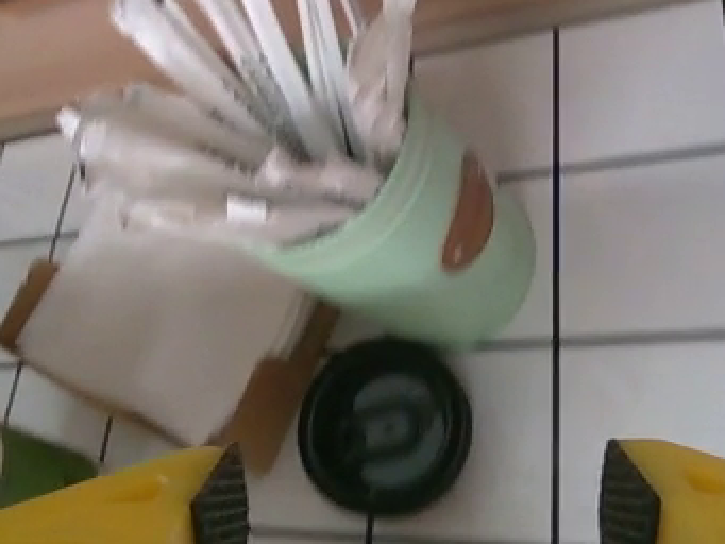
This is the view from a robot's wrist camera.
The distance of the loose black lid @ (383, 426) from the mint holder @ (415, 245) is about 128 millimeters.
